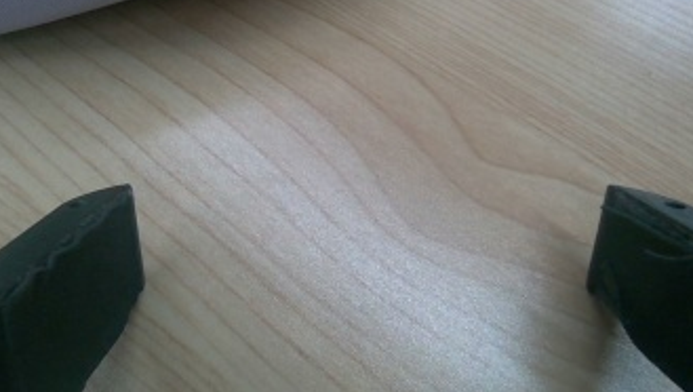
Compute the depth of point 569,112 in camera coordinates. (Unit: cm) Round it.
It's 12 centimetres away.

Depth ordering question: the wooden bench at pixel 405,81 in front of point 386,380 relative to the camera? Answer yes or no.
no

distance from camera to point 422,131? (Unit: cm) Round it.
About 11 centimetres.

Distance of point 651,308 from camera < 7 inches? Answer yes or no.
yes

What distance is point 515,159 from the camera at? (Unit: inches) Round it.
About 4 inches.

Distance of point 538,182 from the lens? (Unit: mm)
109 millimetres or so.

